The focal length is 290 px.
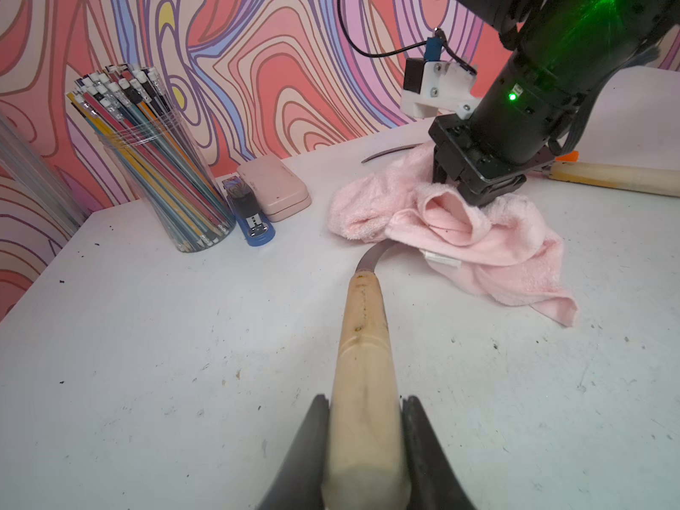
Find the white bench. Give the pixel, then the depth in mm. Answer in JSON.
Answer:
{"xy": [127, 353], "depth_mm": 294}

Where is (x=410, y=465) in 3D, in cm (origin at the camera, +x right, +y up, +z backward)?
(1.7, -4.6, -6.7)

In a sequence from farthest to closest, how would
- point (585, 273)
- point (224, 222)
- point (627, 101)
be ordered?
point (627, 101) > point (224, 222) > point (585, 273)

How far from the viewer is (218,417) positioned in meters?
0.23

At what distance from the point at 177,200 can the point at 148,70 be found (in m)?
0.12

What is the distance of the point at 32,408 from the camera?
27.3 cm

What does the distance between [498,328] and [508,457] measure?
8.5 cm

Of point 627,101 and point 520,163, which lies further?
point 627,101

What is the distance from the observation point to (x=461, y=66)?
236 millimetres

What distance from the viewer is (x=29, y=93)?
47.7cm

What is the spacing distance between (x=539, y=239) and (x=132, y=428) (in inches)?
13.71

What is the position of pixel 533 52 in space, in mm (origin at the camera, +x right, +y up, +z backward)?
(120, 118, -167)

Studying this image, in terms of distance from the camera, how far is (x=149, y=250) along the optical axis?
1.374ft

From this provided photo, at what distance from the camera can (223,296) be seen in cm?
32.0

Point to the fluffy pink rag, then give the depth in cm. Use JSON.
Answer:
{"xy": [502, 247], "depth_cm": 22.9}

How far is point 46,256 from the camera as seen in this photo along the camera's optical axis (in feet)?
1.72

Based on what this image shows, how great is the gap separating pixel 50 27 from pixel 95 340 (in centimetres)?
44.2

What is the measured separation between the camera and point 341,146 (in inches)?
21.18

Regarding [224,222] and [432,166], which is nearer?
[432,166]
